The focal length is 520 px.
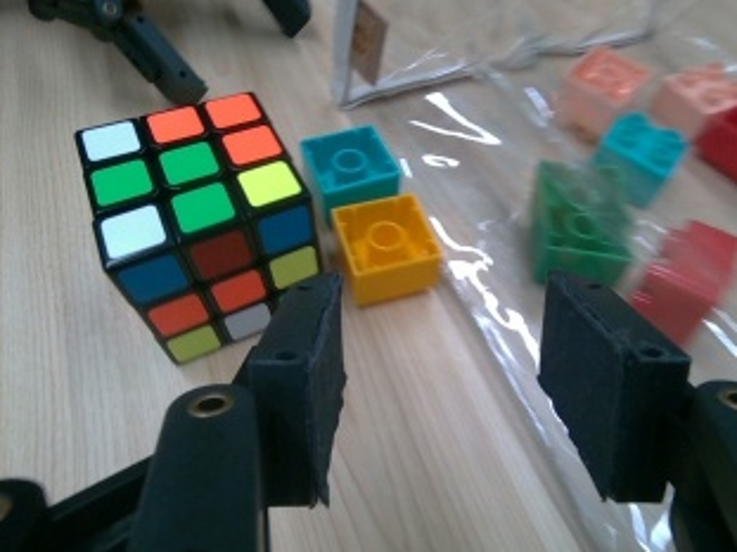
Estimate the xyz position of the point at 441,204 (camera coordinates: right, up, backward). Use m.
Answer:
(0.032, 0.030, -0.220)

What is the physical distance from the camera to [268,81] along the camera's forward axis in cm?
27.2

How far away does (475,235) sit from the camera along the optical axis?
0.688 ft

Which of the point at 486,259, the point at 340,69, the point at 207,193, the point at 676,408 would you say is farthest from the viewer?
the point at 340,69

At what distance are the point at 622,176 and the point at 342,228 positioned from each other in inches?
4.43

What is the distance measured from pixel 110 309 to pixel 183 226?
73 mm

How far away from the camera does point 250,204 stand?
0.462ft

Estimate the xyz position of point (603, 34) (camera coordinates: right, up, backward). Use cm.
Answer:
(14.0, 14.4, -29.7)

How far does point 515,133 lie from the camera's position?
0.811ft

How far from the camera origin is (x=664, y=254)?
16.8 cm

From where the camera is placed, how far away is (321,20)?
308mm

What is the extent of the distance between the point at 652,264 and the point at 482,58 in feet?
0.552

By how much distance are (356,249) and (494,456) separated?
0.084 metres

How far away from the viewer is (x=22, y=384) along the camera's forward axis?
17.3cm

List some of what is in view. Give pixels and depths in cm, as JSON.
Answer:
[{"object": "yellow brick", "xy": [387, 247], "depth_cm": 18.8}]

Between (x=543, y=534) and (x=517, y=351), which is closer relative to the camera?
(x=543, y=534)

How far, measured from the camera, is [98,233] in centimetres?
13.7

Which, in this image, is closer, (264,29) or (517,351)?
(517,351)
